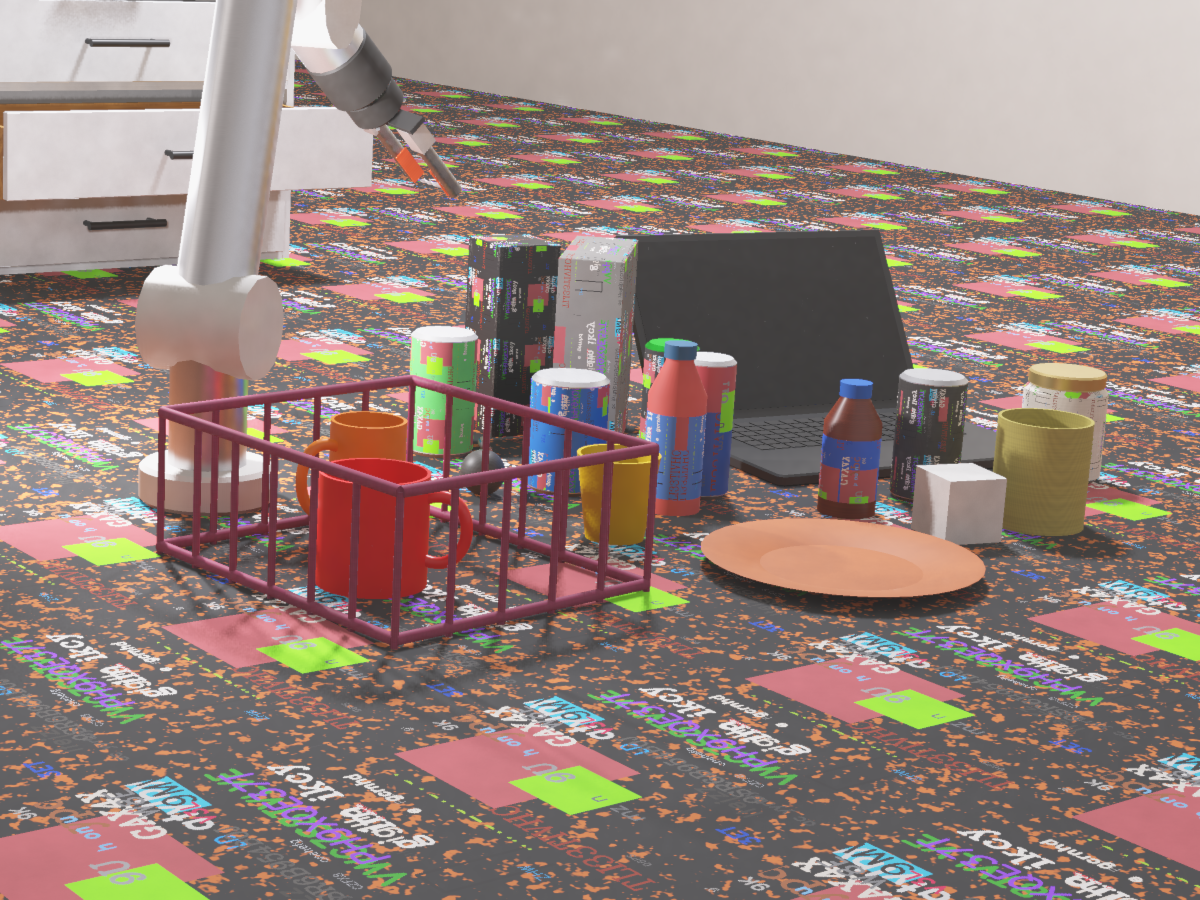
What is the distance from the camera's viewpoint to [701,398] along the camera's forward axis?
7.271ft

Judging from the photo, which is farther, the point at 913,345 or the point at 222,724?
the point at 913,345

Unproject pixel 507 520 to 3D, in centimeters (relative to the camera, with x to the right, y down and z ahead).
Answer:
(-7.1, 5.4, 185.6)

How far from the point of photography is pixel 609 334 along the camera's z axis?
2.40 m

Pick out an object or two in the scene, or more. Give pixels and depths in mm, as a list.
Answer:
- can (926, 425): 2308 mm
- laptop (785, 335): 2666 mm

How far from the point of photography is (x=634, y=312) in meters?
2.58

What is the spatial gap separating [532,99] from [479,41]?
277 mm

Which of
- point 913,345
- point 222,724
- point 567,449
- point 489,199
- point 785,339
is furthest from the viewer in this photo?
point 489,199

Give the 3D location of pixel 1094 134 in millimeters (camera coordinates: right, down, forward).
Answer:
(1002, -640, 4905)

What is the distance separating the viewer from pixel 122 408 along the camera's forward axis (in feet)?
8.31

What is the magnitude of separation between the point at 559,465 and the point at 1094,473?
77.3 cm

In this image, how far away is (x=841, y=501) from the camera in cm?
225.5

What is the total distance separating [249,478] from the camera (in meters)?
2.15

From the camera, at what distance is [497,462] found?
2.25 meters

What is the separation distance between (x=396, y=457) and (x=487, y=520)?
0.474 feet

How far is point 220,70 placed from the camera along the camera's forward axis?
6.989 feet

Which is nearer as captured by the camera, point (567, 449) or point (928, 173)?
point (567, 449)

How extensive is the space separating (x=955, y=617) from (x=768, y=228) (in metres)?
2.27
